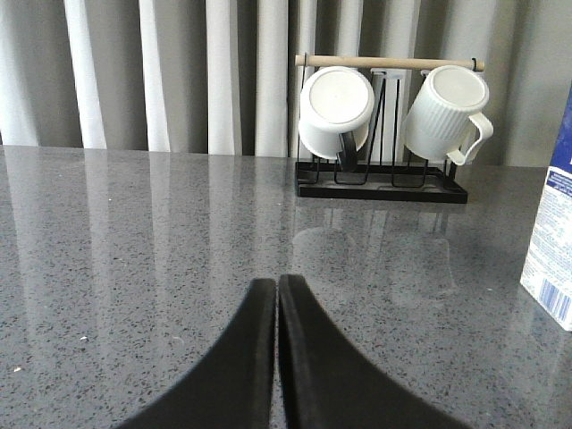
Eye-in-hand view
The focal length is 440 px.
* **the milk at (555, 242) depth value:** 13in.
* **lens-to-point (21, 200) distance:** 21in.
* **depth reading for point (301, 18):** 27in.
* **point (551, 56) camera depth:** 28in.
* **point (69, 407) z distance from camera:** 9in.
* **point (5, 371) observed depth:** 10in.
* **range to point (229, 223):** 19in.
